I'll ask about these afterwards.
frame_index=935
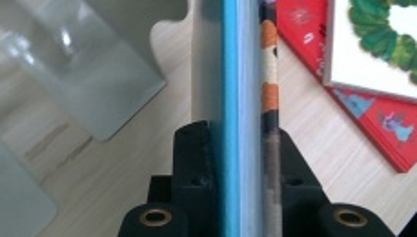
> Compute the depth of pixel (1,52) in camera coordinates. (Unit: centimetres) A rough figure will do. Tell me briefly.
Somewhere near 35 centimeters.
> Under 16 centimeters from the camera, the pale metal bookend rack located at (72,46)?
No.
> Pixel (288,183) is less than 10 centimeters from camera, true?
Yes.
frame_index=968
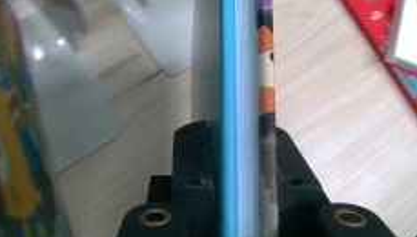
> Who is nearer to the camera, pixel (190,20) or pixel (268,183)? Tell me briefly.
pixel (268,183)
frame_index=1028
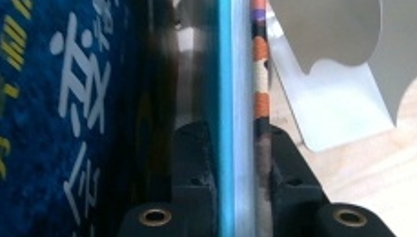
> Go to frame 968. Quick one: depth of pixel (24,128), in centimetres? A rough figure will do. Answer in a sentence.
Pixel (24,128) sits about 27 centimeters away.
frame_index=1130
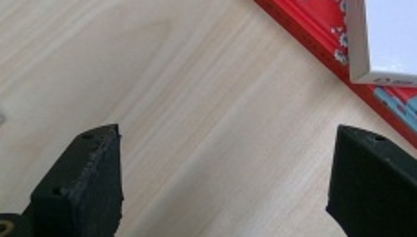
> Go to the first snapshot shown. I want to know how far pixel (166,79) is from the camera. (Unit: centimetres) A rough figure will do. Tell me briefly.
Close to 37 centimeters.
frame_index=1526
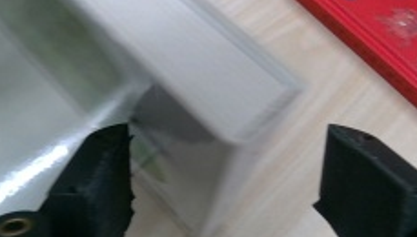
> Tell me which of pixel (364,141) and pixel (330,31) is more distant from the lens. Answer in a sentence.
The more distant is pixel (330,31).
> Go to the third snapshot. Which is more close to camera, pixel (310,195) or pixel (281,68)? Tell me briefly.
Pixel (310,195), by the look of it.
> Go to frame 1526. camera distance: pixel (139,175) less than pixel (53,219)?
No.
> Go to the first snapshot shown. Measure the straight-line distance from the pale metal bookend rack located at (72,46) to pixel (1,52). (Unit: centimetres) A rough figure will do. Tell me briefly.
Close to 6 centimeters.
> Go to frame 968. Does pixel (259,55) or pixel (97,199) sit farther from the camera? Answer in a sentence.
I think pixel (97,199).
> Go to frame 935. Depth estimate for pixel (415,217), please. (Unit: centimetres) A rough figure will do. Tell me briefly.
Roughly 50 centimeters from the viewpoint.
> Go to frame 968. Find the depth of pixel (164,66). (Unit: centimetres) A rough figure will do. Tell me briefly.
37 centimeters from the camera.
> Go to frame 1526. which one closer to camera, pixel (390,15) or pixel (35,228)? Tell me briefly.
Pixel (35,228), by the look of it.
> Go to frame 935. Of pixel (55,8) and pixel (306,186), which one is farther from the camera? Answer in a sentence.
Pixel (55,8), it's more distant.
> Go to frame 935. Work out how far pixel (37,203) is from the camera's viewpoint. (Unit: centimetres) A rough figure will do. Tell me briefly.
About 32 centimeters.
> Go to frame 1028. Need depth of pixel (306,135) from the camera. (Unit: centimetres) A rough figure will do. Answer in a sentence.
It's about 35 centimeters away.
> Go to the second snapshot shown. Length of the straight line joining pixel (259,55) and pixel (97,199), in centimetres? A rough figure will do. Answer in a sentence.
It's about 28 centimeters.
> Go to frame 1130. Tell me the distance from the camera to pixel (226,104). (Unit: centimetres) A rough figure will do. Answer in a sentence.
It's about 18 centimeters away.
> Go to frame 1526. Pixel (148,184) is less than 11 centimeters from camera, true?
No.
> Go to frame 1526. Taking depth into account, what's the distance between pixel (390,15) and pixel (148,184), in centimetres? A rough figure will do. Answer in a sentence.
That's roughly 16 centimeters.
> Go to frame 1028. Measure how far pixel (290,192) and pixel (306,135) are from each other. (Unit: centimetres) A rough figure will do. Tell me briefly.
Straight line: 28 centimeters.
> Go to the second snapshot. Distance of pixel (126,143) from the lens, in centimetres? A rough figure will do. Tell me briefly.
Estimated at 35 centimeters.
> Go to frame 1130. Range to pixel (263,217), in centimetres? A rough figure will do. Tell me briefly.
About 17 centimeters.
